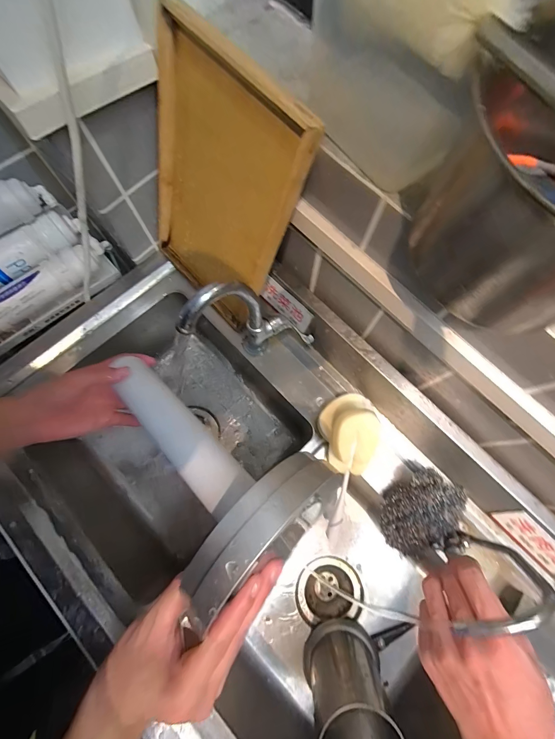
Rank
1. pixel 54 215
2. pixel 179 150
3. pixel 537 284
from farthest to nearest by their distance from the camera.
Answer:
pixel 54 215 > pixel 179 150 > pixel 537 284

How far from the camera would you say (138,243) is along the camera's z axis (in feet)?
1.480

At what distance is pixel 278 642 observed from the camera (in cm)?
49.4

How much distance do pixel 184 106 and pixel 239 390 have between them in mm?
417

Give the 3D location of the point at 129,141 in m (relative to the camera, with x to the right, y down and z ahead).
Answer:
(-0.171, -0.264, 0.357)

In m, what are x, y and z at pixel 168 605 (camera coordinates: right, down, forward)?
(-0.083, 0.179, 0.234)

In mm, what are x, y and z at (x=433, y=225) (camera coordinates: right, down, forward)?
(110, -102, 219)

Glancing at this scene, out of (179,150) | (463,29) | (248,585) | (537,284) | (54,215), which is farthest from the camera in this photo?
(54,215)

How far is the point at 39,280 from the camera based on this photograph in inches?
17.30

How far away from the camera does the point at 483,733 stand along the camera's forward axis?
0.243 metres

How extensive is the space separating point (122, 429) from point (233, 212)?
0.419 metres

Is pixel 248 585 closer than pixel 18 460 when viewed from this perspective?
Yes

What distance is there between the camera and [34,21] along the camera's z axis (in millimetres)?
178

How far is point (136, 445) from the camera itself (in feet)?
1.828

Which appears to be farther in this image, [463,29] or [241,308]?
[241,308]

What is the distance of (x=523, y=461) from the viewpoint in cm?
34.7

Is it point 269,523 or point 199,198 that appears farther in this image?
point 199,198

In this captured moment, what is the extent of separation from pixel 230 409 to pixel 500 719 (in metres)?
0.476

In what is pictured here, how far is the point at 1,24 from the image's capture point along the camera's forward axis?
194 mm

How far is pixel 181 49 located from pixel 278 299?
10.70 inches

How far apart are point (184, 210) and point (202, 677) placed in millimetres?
484

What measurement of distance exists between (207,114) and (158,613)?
0.466m

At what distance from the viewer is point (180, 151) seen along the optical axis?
37.7cm
